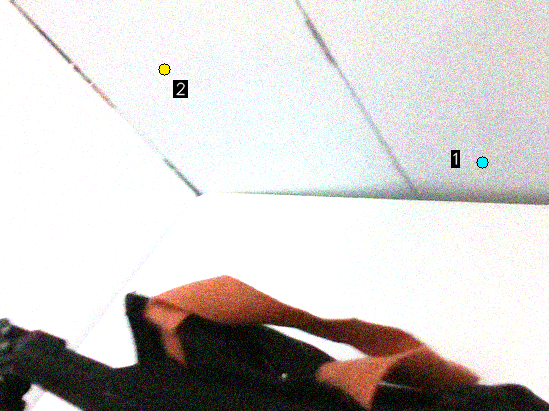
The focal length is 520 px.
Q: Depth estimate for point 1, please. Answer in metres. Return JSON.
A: {"answer_m": 0.434}
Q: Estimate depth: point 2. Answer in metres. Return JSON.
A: {"answer_m": 0.587}
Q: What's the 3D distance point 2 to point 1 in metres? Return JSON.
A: {"answer_m": 0.355}
